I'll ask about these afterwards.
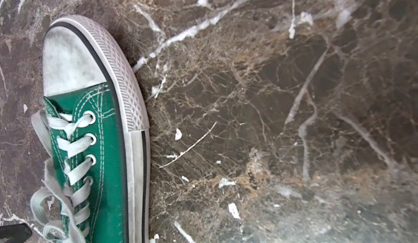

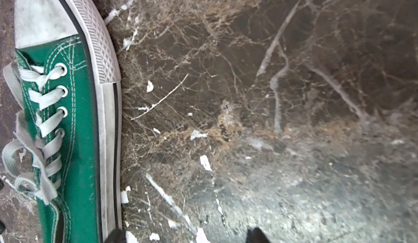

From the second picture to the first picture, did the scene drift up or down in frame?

Down

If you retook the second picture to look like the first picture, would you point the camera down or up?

Up

